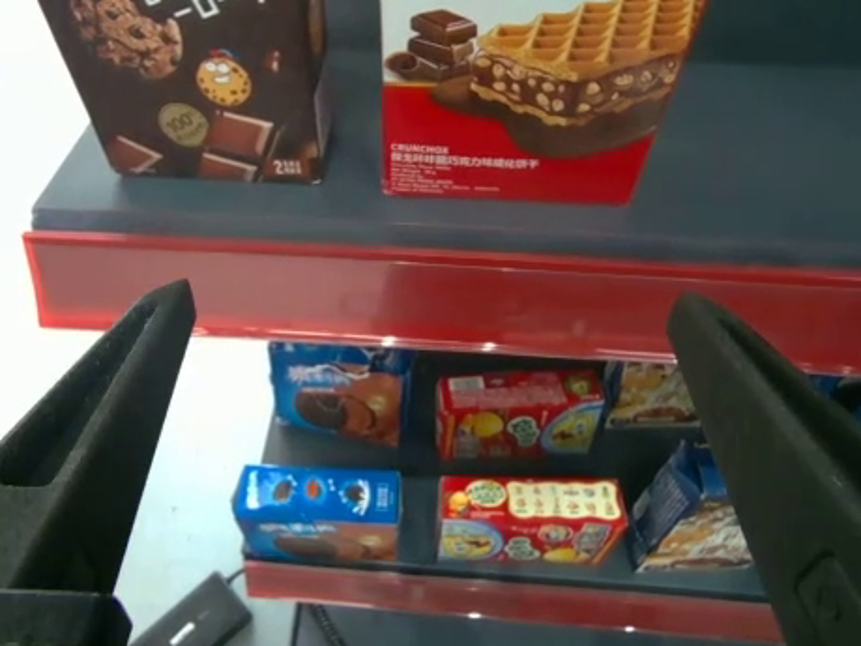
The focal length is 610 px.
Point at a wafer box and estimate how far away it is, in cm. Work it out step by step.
Location: (528, 81)
Edge pixels: (384, 101), (667, 101)
Apparent size = 667 − 384 = 283 px
Actual size ≈ 9.7 cm
Depth = focal length × actual size / apparent size = 610 × 9.7 / 283 = 20.9 cm
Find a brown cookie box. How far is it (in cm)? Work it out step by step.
Location: (197, 70)
Edge pixels: (79, 90), (324, 90)
Apparent size = 324 − 79 = 245 px
Actual size ≈ 9.4 cm
Depth = focal length × actual size / apparent size = 610 × 9.4 / 245 = 23.4 cm
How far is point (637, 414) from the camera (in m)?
0.631
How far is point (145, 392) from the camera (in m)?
0.103
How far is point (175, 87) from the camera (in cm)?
22.8
